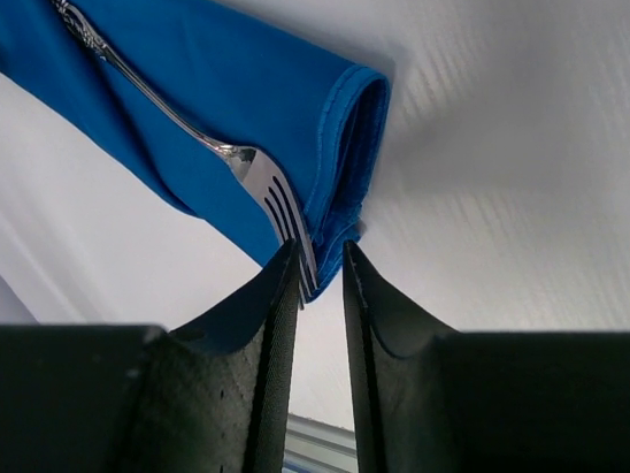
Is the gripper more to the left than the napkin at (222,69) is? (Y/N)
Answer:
N
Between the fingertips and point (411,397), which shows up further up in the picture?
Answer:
The fingertips
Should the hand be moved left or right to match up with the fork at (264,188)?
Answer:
Left
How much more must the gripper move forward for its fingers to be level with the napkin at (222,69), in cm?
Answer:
About 5.3 centimeters
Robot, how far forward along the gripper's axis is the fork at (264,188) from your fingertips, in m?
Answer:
About 0.030 meters
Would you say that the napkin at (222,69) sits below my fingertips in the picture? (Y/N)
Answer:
N
